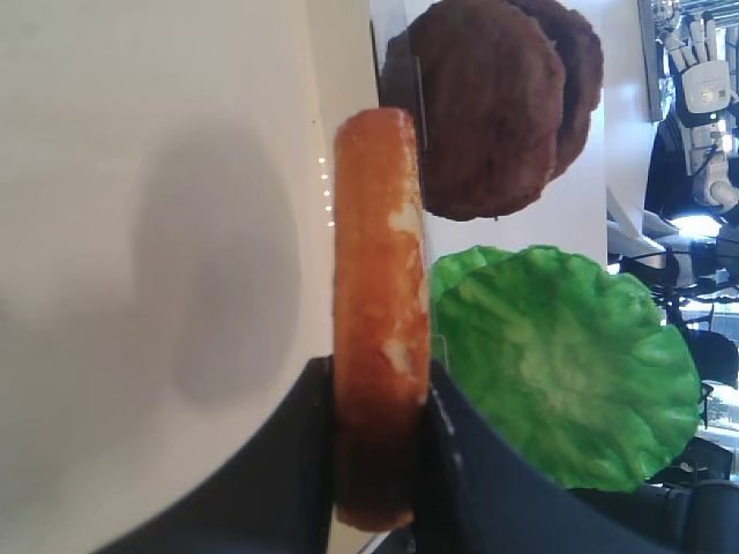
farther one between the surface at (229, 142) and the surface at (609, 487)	The surface at (609, 487).
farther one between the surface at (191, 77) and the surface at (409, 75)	The surface at (409, 75).
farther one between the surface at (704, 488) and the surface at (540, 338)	The surface at (704, 488).
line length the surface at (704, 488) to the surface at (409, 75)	36.7 cm.
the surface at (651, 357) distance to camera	23.5 cm.
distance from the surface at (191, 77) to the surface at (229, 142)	2.4 cm.
